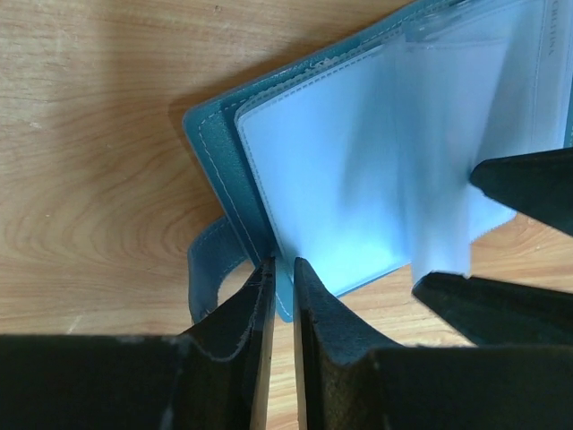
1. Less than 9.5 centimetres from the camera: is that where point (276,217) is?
No.
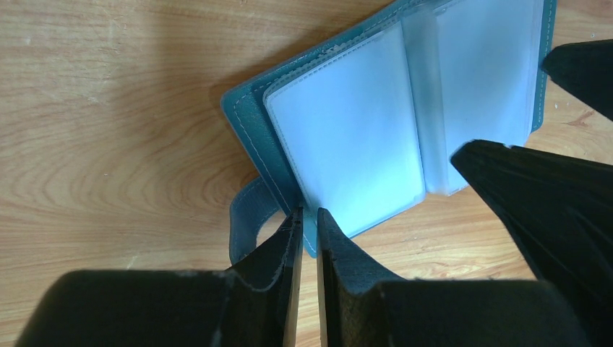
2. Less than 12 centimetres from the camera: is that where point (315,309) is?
No.
